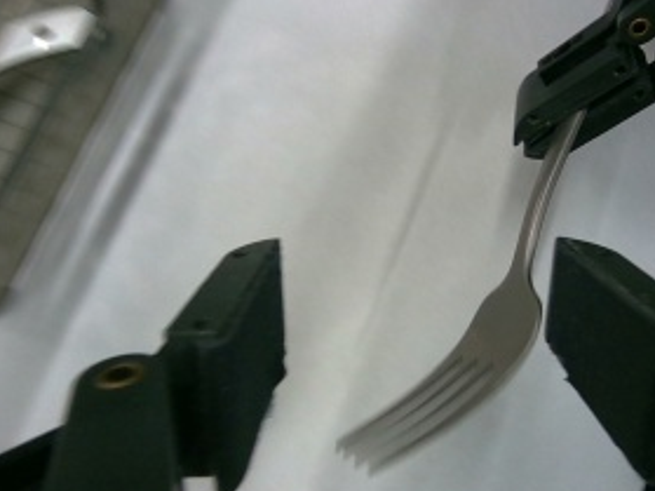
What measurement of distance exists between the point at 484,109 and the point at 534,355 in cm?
10.0

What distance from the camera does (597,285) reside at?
82 mm

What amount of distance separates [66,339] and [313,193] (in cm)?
10.3

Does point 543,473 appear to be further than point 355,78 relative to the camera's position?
No

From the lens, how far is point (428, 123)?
202 mm

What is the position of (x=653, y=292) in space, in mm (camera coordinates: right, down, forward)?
(51, 7, 74)

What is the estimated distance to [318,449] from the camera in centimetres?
18.3

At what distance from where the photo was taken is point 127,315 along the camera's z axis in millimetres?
193

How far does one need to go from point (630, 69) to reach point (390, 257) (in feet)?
0.33

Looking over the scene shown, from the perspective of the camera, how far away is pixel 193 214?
0.20 meters

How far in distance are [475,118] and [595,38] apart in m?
0.07

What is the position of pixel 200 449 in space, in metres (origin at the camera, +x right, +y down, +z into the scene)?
(-0.017, 0.028, 0.071)

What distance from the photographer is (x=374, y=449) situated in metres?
0.18

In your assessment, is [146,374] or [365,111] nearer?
[146,374]

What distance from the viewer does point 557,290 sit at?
3.86 inches

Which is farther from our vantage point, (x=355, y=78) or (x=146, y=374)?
(x=355, y=78)

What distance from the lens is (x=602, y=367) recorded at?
81 mm

